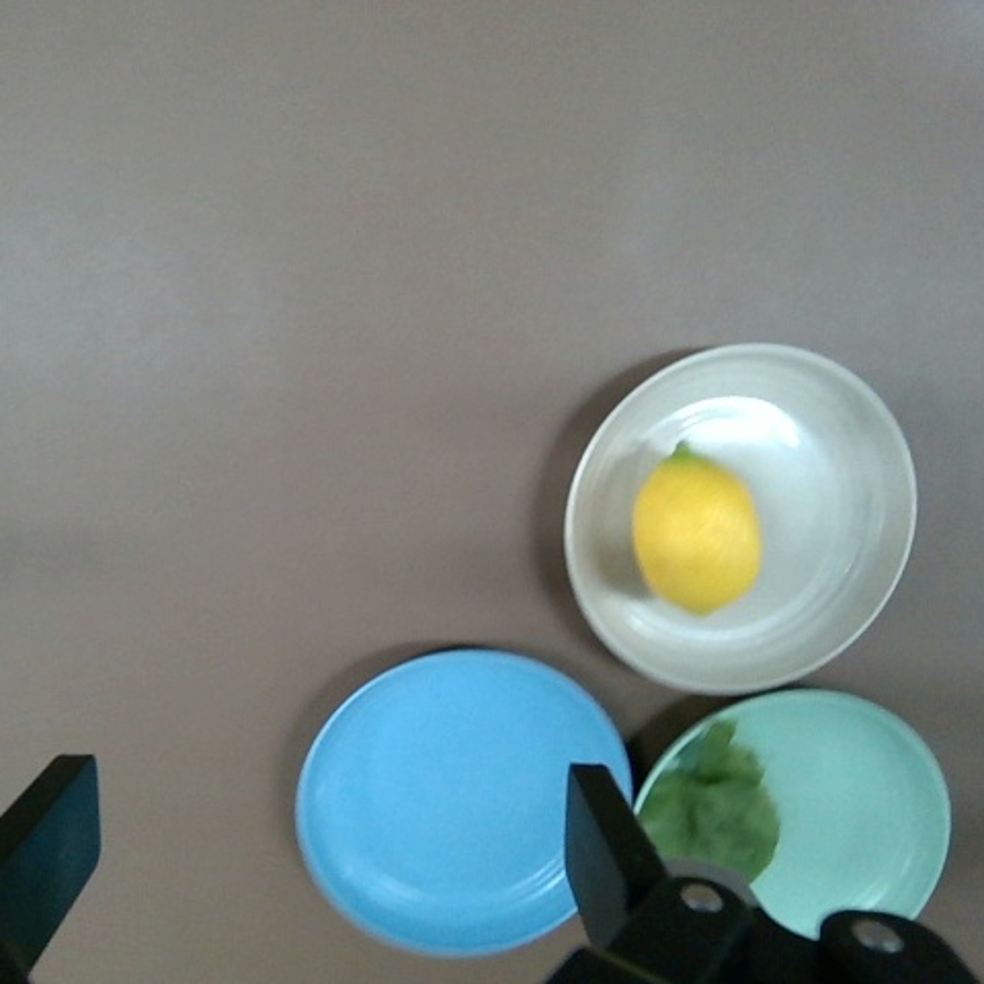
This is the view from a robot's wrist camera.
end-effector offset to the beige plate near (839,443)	Right by 266 mm, up by 69 mm, forward by 287 mm
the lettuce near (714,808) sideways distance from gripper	Right by 210 mm
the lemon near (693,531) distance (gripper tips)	303 mm
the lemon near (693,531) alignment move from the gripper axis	Right by 170 mm, up by 24 mm
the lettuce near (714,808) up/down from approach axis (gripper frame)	Down by 152 mm
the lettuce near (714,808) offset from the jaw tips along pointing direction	303 mm
